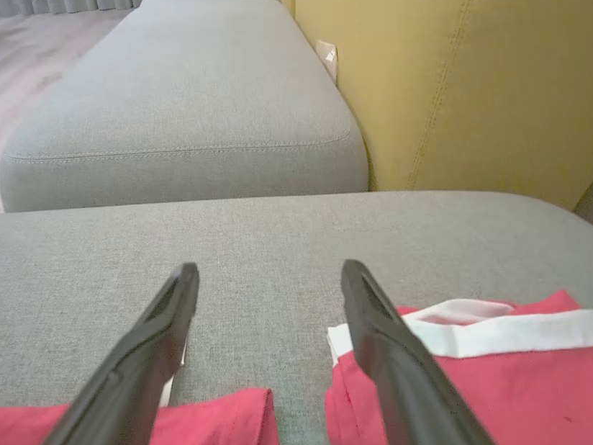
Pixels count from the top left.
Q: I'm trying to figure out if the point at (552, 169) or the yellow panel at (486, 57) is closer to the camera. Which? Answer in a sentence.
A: Of the two, the point at (552, 169) and the yellow panel at (486, 57), the one nearest the camera is the yellow panel at (486, 57).
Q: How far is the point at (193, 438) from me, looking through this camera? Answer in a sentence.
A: The picture puts the point at (193, 438) at a depth of 15.3 cm.
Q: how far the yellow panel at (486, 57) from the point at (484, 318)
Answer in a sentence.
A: Measured point to point, the yellow panel at (486, 57) and the point at (484, 318) are 32.7 cm apart.
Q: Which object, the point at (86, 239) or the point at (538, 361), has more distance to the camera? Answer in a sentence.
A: Out of the point at (86, 239) and the point at (538, 361), the one further from the camera is the point at (86, 239).
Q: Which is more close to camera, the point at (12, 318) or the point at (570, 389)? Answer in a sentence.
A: Comparing how far the point at (12, 318) and the point at (570, 389) are from the camera, the nearer is the point at (570, 389).
